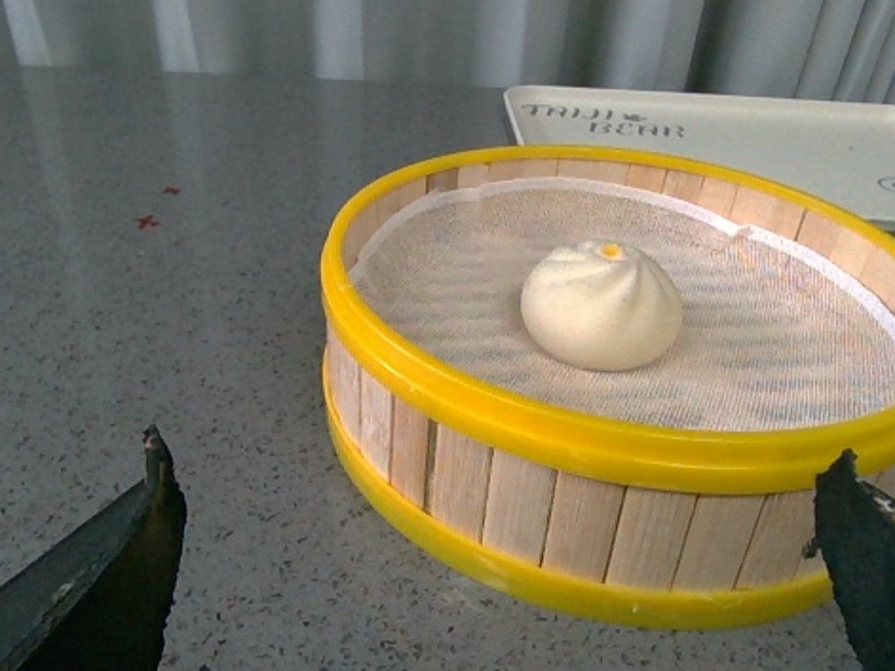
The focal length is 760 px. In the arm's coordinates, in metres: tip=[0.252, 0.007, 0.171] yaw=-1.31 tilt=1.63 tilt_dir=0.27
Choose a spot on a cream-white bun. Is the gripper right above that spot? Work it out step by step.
Cream-white bun: pixel (601, 306)
Going straight down, the gripper lands: below the picture
Error right in the picture ≈ 0.052 m
Error up in the picture ≈ 0.154 m
Picture right, in the arm's axes = (cos(yaw), sin(yaw)) = (cos(-1.31), sin(-1.31)) = (0.258, -0.966)
Picture up, in the arm's axes = (-sin(yaw), cos(yaw)) = (0.966, 0.258)
Move = error right * picture right + error up * picture up = 0.052 * (0.258, -0.966) + 0.154 * (0.966, 0.258) = (0.162, -0.010) m
Goal = tip + move = (0.252, 0.007) + (0.162, -0.010) = (0.414, -0.003) m
Length of the move = sqrt(0.162^2 + (-0.010)^2) = 0.162 m
Lined up (within 0.02 m)? 0.162 >= 0.02, so no
